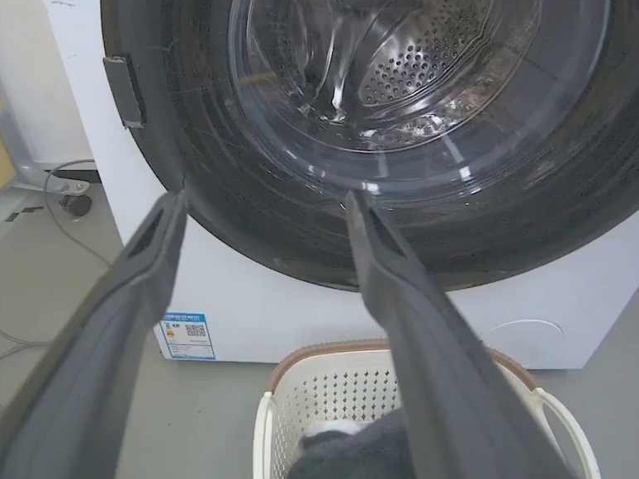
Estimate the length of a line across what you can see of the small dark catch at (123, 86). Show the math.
Actual span ≈ 6.0 cm
Edge pixels: (114, 55), (136, 128)
Span in pixels = √((136 − 114)² + (128 − 55)²) = 76 px
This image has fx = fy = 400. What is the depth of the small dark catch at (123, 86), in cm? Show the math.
Distance = focal length × actual span / span in pixels = 400 × 6.0 / 76 = 31.6 cm
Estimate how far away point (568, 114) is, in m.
0.351
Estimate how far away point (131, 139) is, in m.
0.391
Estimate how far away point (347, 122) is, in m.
0.423
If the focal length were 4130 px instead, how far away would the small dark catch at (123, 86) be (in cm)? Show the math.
Distance = focal length × actual span / span in pixels = 4130 × 6.0 / 76 = 326.1 cm
